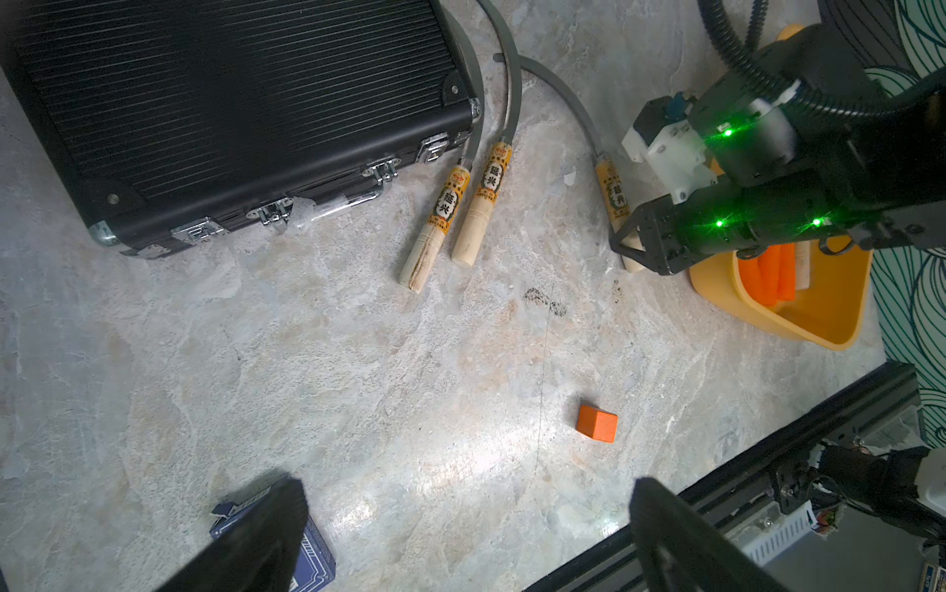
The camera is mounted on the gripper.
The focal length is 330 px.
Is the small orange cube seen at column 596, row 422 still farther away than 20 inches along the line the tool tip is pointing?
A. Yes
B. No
B
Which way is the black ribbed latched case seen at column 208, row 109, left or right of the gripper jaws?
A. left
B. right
A
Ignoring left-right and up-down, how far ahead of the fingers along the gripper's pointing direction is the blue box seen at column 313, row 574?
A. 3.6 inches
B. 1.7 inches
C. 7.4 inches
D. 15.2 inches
A
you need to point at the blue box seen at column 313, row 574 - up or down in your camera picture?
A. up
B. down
B
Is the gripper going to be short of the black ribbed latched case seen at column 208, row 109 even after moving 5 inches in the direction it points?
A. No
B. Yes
B
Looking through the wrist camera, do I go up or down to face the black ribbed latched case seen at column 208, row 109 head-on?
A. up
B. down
A
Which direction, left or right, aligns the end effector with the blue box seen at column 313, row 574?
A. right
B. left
B
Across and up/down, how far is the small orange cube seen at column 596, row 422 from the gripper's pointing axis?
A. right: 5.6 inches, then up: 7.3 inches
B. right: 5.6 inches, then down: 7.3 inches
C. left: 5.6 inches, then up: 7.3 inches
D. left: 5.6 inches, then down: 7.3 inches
B
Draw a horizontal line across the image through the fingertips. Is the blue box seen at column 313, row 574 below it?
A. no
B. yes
B
